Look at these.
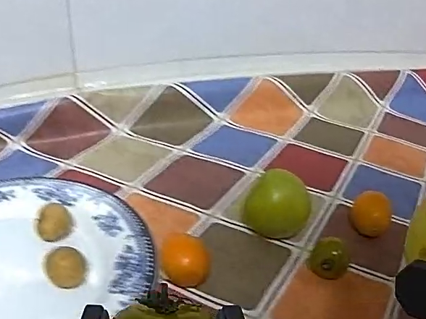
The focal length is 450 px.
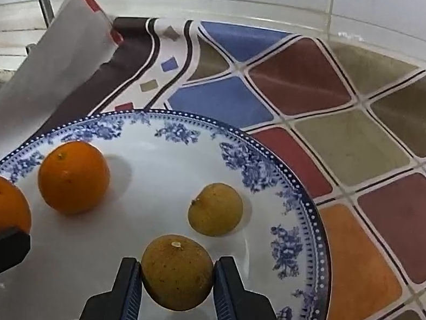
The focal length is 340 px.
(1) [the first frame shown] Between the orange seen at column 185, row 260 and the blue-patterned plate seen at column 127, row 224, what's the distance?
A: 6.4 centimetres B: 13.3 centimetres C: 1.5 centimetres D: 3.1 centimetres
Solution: A
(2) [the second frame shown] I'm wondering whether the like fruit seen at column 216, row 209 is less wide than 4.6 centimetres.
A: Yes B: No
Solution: A
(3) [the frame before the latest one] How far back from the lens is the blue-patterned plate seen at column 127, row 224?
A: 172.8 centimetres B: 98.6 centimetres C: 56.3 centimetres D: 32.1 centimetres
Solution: D
